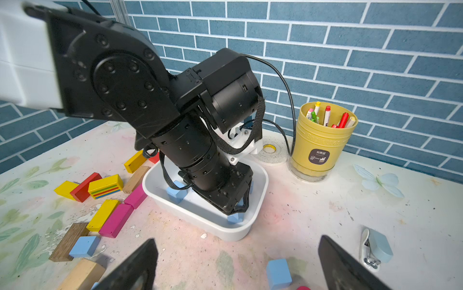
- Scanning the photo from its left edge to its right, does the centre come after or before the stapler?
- Before
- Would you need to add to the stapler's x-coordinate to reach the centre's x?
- No
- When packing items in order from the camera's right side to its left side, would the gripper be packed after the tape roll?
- Yes
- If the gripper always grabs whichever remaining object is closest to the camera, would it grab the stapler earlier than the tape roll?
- Yes
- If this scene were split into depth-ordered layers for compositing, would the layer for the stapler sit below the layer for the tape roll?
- No
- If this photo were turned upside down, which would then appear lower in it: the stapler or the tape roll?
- The tape roll
